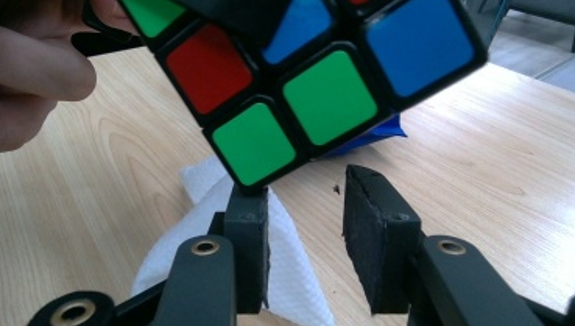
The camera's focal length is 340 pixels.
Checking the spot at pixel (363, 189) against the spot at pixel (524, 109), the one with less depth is the spot at pixel (363, 189).
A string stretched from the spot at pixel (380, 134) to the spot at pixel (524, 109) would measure 8.8 inches.
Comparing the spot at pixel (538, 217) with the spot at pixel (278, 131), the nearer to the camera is the spot at pixel (278, 131).
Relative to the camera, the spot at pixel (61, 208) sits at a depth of 8.5 inches.
